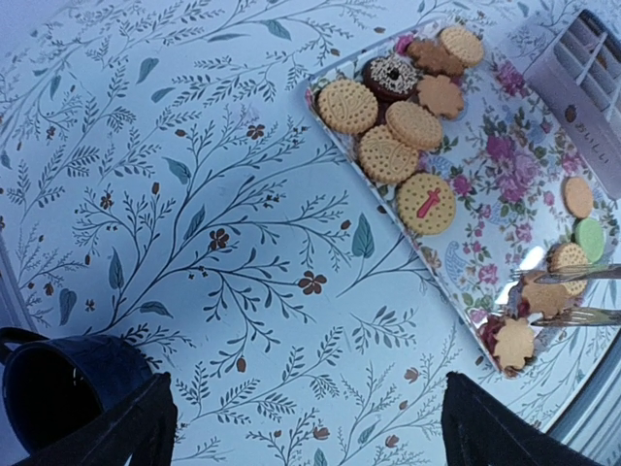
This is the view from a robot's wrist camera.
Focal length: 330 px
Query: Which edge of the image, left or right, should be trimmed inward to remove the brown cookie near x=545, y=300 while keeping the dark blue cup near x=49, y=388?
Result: right
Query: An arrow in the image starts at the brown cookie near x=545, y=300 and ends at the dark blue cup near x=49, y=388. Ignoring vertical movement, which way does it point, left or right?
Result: left
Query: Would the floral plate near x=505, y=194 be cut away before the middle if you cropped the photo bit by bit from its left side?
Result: no
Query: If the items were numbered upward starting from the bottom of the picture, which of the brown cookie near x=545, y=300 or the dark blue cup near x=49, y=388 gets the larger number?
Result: the brown cookie
